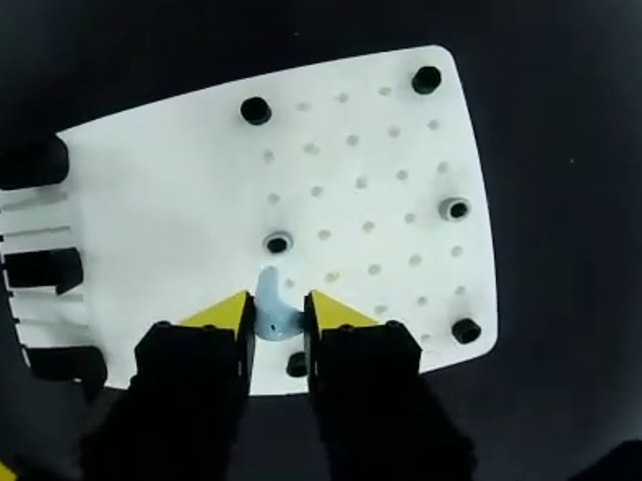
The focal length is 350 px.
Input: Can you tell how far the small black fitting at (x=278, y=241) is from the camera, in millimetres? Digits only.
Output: 149
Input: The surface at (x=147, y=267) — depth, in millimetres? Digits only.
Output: 158
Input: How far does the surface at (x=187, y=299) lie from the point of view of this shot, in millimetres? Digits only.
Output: 159
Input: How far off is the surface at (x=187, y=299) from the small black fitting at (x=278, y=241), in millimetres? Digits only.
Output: 56
